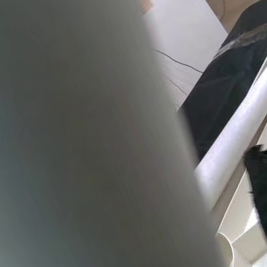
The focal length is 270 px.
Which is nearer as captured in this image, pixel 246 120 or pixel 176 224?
pixel 176 224

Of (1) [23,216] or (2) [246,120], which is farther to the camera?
(2) [246,120]

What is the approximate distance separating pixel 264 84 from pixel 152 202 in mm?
250

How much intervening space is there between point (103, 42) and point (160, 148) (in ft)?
0.10

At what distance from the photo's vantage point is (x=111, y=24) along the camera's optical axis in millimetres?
70

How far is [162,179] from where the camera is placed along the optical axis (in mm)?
65

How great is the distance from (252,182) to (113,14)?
69mm

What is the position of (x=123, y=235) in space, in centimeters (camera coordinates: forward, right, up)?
(5.9, -0.2, -2.2)

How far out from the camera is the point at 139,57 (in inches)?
2.81

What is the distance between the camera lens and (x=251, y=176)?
0.09 m

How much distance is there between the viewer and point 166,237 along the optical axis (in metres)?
0.06

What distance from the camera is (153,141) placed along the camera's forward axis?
0.07 meters

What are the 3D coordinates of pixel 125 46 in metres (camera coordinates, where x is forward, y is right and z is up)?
(0.068, -0.002, 0.022)

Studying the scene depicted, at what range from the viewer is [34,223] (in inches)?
2.37

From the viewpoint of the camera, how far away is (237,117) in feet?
0.84

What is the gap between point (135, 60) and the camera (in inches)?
2.72

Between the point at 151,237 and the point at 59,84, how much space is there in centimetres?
3.9

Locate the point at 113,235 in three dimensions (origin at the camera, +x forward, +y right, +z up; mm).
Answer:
(59, -4, -22)

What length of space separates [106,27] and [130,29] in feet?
0.04
